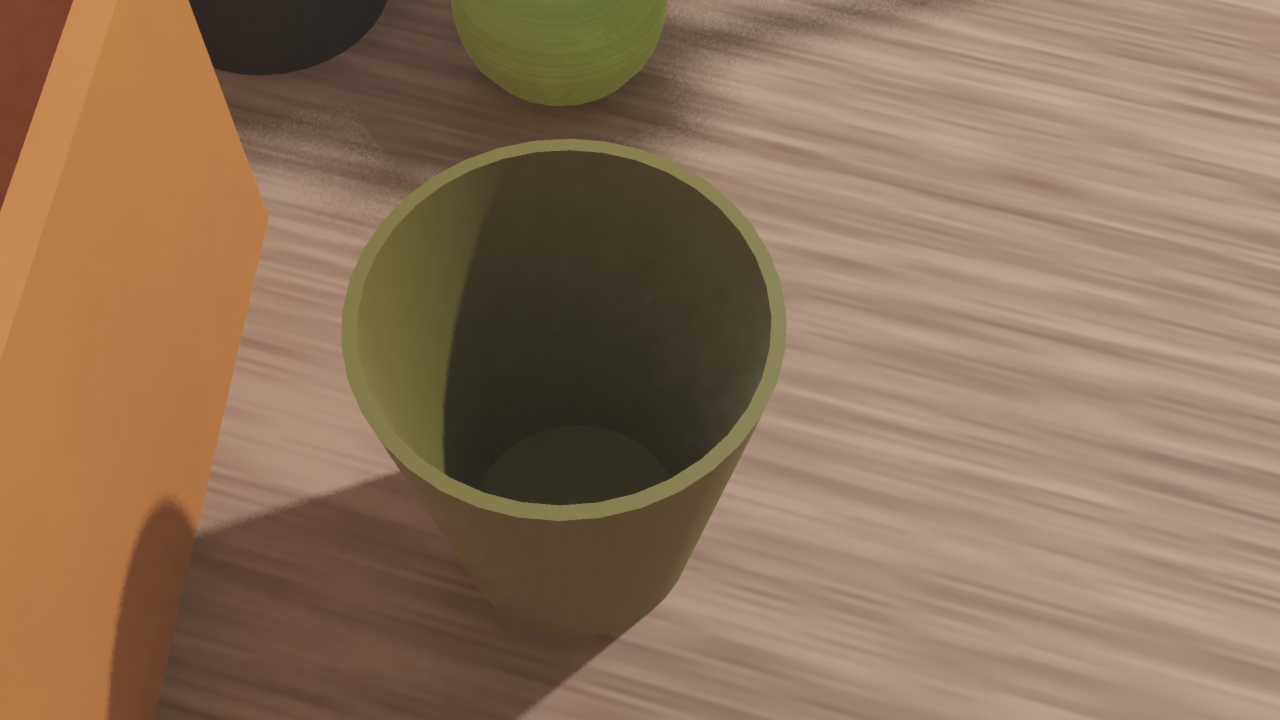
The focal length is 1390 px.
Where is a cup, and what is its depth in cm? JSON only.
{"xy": [566, 369], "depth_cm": 35.0}
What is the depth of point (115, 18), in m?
0.287
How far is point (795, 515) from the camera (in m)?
0.364
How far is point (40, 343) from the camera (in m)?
0.261
